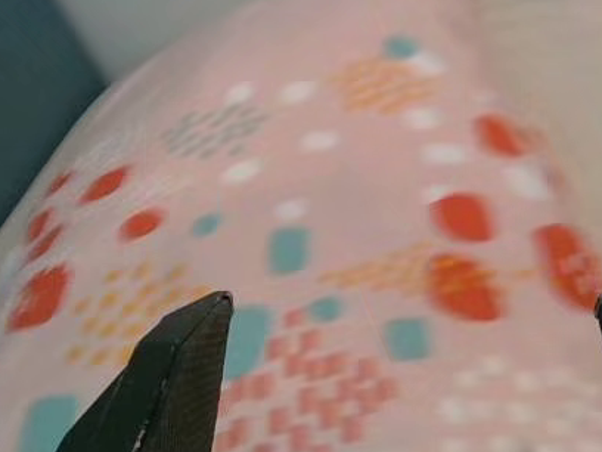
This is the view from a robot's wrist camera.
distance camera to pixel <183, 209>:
29 cm
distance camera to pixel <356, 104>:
33 cm
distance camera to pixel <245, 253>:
25 cm
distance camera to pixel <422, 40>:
38 cm
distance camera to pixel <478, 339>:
21 cm
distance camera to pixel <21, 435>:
25 cm
